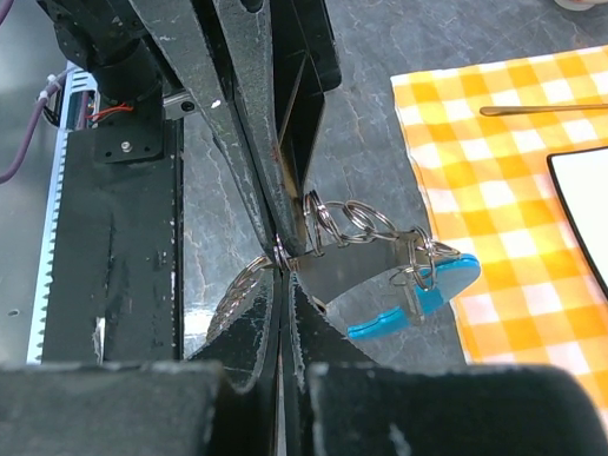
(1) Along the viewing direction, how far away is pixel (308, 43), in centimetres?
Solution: approximately 17.7 cm
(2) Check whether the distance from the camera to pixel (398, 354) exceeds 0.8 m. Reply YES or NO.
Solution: NO
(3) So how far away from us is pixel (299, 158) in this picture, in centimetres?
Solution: approximately 17.6 cm
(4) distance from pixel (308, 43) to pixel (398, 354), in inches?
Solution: approximately 10.6 in
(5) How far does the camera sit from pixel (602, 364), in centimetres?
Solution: approximately 35.6 cm
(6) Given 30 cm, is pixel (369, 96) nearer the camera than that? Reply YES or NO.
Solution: NO
